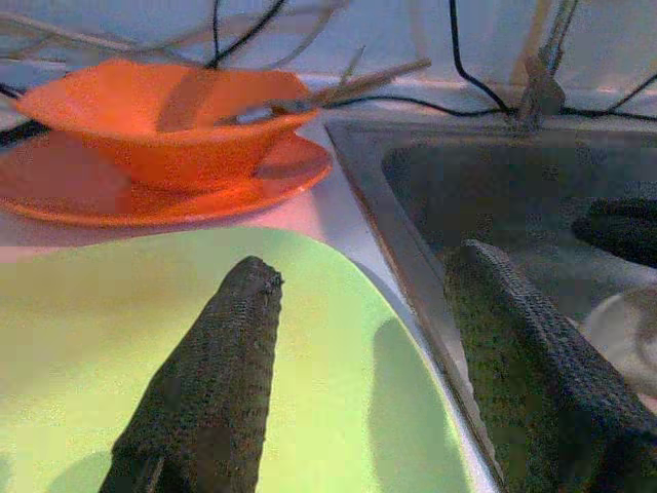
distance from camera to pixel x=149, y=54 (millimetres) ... 419
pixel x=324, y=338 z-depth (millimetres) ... 170
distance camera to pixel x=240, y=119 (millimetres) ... 279
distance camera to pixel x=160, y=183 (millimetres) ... 259
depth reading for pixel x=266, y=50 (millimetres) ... 445
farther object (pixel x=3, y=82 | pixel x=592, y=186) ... pixel x=592, y=186
